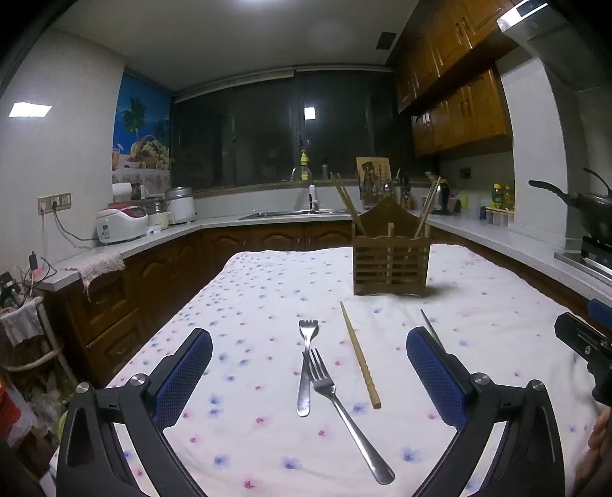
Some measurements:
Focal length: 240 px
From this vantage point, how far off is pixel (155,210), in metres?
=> About 1.360 m.
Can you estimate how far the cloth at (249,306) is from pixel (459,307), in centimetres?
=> About 38.9 cm.
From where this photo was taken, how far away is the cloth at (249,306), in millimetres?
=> About 422 mm.
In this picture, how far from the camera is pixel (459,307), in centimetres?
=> About 35.9 cm.
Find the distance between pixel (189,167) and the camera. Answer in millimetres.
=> About 2074 mm.
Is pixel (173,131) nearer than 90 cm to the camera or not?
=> Nope.
